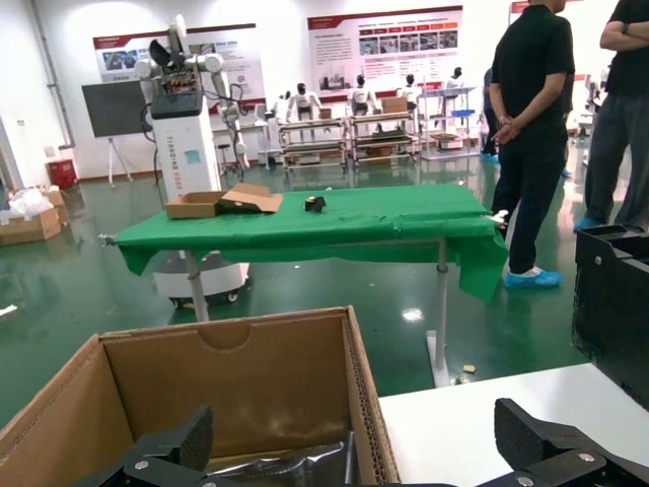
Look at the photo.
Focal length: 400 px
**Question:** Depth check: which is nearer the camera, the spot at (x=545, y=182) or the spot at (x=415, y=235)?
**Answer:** That would be the spot at (x=415, y=235).

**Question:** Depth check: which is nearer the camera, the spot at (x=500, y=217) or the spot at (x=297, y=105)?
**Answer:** That would be the spot at (x=500, y=217).

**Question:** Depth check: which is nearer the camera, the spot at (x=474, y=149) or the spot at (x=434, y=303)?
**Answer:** That would be the spot at (x=434, y=303).

